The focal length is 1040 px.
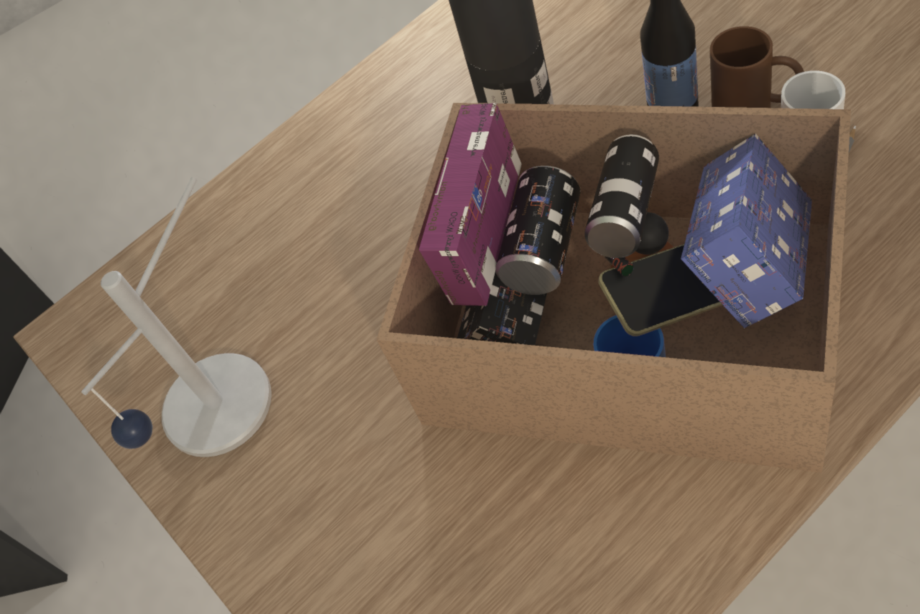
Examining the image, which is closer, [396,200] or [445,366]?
[445,366]

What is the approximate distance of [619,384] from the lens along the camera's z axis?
3.014 feet

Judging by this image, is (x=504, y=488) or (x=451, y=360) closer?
(x=451, y=360)

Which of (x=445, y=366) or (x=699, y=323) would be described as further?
(x=699, y=323)

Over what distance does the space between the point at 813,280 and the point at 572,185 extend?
27.3 centimetres

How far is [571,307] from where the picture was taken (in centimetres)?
113.1

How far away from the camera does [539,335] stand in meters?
1.12

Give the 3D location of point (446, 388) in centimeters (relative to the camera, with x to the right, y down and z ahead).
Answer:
(-1.3, 7.9, 100.7)

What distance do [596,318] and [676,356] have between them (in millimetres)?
98

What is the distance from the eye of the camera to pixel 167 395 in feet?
3.84

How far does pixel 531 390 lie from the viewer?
3.174 ft

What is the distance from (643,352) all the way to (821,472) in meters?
0.20

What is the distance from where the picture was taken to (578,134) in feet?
3.58

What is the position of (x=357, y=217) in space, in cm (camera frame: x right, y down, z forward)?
(-12.6, -11.0, 127.8)

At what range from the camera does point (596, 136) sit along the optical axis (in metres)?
1.09

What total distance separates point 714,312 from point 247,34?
82.56 inches

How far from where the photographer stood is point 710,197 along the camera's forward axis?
991mm
